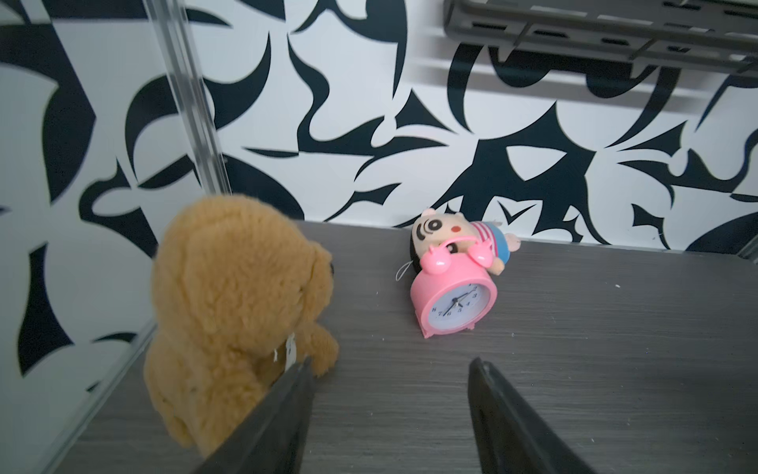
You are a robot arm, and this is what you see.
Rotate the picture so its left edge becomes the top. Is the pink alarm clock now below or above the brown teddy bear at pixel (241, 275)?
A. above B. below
B
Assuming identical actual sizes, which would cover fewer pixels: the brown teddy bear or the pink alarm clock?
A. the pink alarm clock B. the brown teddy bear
A
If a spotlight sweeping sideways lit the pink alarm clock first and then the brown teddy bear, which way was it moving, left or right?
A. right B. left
B
